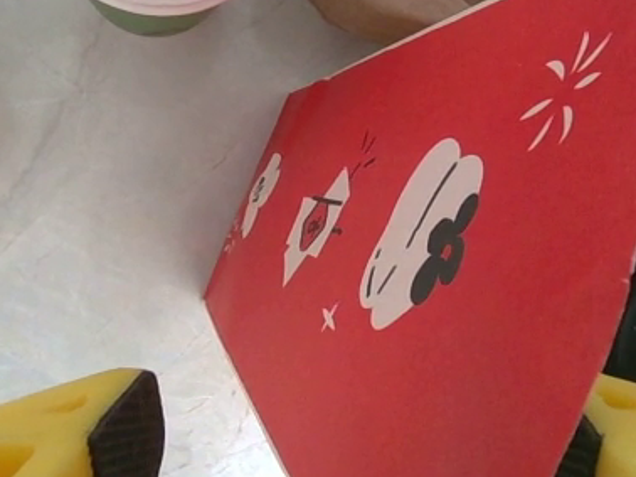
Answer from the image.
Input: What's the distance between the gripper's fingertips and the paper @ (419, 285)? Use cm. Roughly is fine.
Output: 3 centimeters.
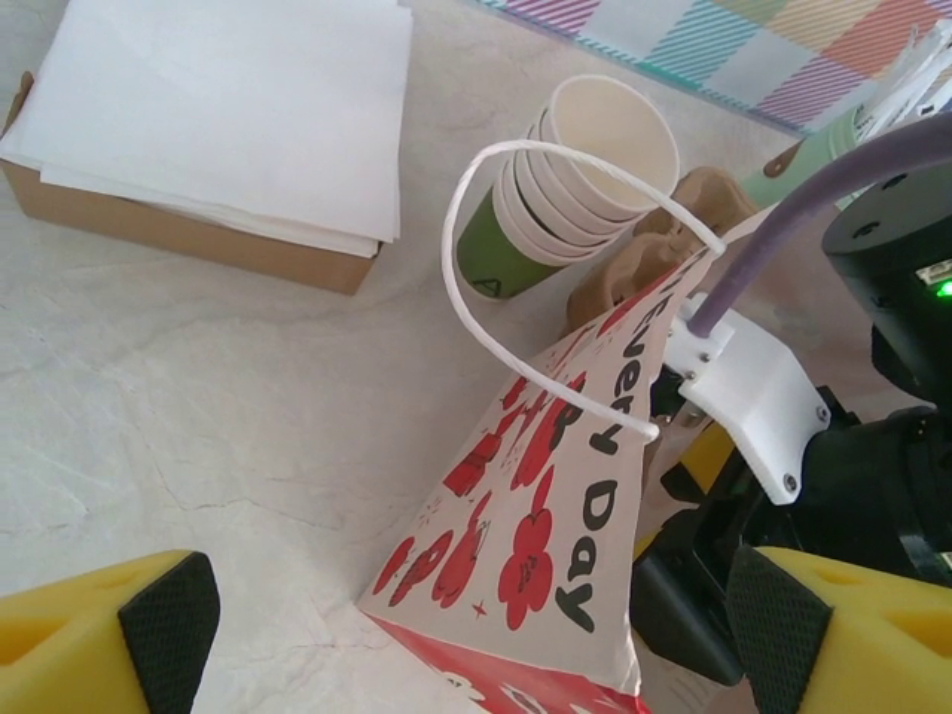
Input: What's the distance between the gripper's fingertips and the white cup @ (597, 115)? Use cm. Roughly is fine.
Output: 32 centimeters.
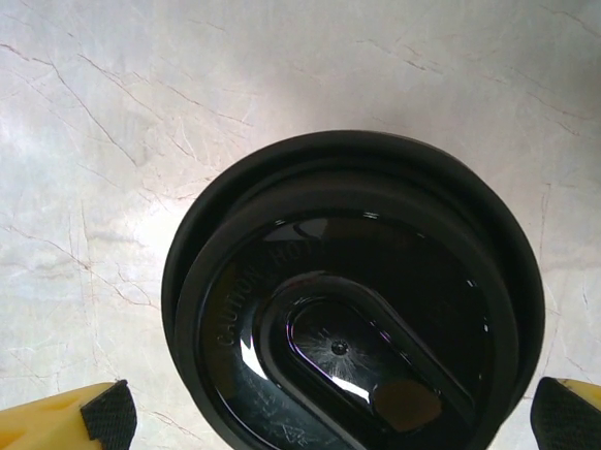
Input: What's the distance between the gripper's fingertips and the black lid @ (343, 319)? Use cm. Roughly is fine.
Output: 2 centimeters.
